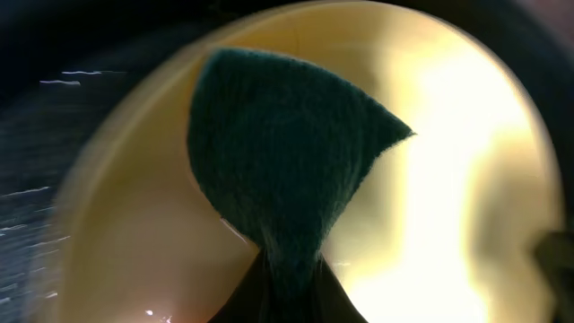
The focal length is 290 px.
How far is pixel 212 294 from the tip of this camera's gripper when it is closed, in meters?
0.032

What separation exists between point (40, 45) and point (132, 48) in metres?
0.021

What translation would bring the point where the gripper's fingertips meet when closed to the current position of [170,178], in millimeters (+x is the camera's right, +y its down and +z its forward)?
(-40, -28, 5)

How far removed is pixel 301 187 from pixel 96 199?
0.065 meters

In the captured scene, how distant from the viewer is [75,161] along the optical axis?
3.27 inches

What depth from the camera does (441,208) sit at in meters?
0.130

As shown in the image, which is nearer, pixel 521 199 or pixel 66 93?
pixel 66 93

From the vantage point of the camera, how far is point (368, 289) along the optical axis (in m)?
0.121

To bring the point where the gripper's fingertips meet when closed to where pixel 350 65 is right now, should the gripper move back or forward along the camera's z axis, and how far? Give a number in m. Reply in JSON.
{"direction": "forward", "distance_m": 0.020}

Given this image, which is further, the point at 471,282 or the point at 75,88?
the point at 471,282

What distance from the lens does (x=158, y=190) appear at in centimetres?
9.9

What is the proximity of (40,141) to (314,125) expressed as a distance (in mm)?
75

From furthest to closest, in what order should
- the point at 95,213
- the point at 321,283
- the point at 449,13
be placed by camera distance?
the point at 449,13 → the point at 95,213 → the point at 321,283

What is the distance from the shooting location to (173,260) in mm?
101

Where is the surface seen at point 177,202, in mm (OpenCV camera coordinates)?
(-39, 14, 101)

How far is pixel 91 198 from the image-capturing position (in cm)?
8.9

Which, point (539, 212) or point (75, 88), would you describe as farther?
point (539, 212)

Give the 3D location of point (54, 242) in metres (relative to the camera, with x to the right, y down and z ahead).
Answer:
(-0.069, 0.024, 0.084)

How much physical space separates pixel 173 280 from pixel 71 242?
1.32 inches

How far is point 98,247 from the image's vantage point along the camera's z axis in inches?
3.60

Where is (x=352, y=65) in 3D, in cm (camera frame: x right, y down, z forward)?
(2.5, -3.8, 11.5)

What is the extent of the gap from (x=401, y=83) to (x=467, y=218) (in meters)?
0.069

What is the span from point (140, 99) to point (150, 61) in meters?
0.012

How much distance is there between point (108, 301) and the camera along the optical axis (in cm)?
9.2

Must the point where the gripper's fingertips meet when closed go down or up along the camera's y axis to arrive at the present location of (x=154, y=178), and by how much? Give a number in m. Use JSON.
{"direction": "up", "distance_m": 0.028}

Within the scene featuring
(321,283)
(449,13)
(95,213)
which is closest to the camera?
(321,283)

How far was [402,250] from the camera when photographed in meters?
0.127
